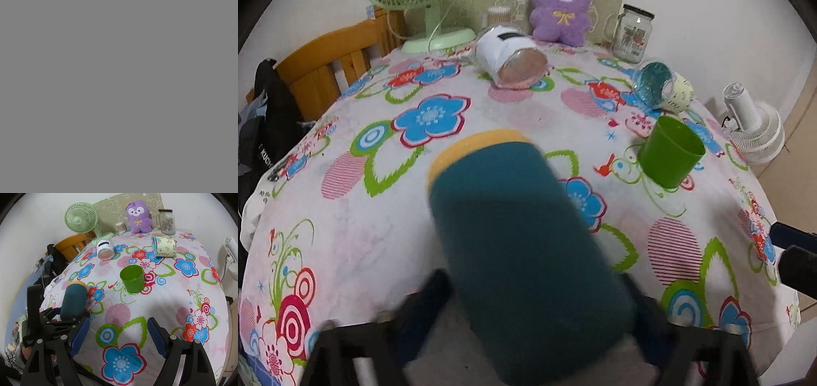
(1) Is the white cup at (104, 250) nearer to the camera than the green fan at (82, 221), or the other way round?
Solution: The white cup is closer to the camera.
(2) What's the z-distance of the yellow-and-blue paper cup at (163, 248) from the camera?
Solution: About 21.0cm.
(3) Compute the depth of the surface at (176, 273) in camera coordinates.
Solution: It's roughly 20.4cm from the lens.
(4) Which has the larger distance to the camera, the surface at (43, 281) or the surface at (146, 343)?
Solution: The surface at (43, 281) is the farther one.
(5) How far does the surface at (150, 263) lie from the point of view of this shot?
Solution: Estimated at 25.5cm.
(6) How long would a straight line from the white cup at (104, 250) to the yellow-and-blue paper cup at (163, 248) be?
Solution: 19.8cm
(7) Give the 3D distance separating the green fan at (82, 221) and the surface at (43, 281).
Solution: They're about 93.3cm apart.
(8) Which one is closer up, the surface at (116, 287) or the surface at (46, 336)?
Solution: It's the surface at (46, 336).
